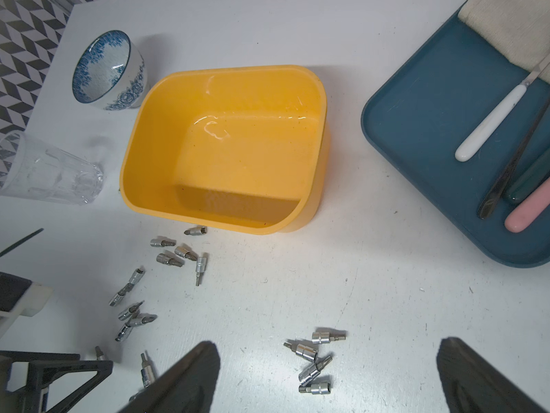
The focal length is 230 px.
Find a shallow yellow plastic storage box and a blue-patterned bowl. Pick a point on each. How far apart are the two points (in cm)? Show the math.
Shallow yellow plastic storage box: pixel (224, 164), depth ≈ 30.7 cm
Blue-patterned bowl: pixel (96, 81), depth ≈ 38.3 cm
Difference across the image ≈ 28.1 cm
Depth difference = 38.3 − 30.7 = 7.6 cm
Total distance = √(difference across the image² + depth difference²) = √(28.1² + 7.6²) = 29.1 cm
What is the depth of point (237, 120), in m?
0.32
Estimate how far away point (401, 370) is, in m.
0.21
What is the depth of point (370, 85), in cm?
28.0
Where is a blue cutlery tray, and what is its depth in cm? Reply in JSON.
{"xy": [432, 102], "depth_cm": 25.3}
